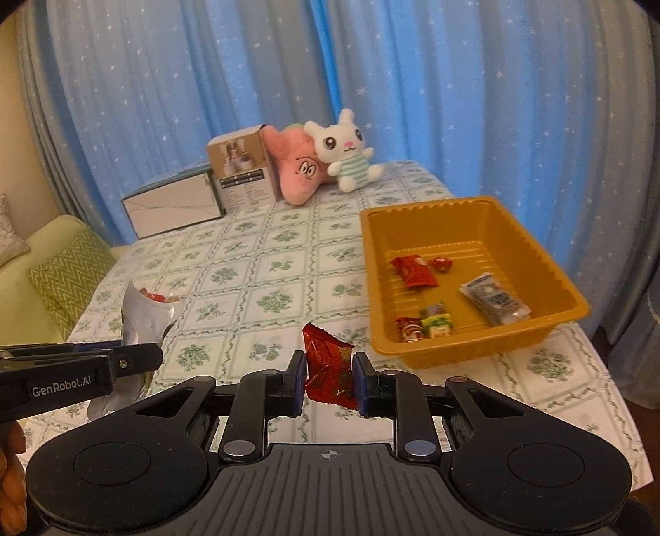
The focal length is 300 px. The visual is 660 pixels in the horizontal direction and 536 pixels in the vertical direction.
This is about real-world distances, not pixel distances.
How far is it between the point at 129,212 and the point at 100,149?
29.24 inches

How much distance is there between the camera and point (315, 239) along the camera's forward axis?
52.6 cm

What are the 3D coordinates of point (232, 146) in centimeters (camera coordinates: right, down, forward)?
(-21.7, -31.3, 62.7)

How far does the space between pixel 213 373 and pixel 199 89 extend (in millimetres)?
966

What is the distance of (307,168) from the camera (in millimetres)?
665

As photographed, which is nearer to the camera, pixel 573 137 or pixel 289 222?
pixel 289 222

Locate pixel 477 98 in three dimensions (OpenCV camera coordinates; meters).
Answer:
(0.422, -0.531, 0.686)

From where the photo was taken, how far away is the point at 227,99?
0.841 m

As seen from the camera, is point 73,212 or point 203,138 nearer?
point 203,138

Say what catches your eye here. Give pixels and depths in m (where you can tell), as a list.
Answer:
- green cushion (70, 276): 0.977 m
- orange tray (536, 330)
- clear-wrapped bar (493, 299)
- red snack packet (330, 371): 0.135 m

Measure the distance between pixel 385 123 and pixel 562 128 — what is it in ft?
1.863

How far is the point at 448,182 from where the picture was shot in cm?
88.1

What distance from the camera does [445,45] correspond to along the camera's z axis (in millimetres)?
611

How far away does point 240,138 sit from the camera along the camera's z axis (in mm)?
618

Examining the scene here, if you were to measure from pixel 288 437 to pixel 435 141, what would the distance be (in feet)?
2.852

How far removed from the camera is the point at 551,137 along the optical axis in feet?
2.237

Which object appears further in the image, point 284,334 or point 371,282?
point 284,334

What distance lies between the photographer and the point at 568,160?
2.327 ft
